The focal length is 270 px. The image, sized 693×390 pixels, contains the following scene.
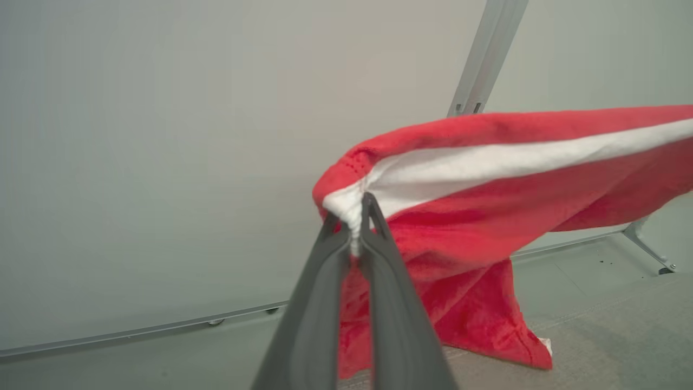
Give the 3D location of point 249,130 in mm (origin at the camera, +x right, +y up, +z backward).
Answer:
(-105, 61, -286)

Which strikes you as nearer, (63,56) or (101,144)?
(63,56)

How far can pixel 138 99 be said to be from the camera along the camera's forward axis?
0.242 m

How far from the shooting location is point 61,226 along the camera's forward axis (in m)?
0.275

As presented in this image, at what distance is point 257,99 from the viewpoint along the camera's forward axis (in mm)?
271

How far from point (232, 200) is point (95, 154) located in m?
0.141

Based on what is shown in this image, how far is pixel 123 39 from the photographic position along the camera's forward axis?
0.695ft

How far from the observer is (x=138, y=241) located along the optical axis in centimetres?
32.4

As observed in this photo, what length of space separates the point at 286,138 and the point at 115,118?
16.3cm

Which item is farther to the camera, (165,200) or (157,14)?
(165,200)

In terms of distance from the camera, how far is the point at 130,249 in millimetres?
326

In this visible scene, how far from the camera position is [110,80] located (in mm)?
224

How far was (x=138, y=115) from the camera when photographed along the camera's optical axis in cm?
25.0

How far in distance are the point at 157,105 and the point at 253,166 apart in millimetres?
110

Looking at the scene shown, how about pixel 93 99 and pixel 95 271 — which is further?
pixel 95 271

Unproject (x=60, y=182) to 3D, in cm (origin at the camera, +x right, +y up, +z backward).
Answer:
(-28.8, 0.4, -25.2)

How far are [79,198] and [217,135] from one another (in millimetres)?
163
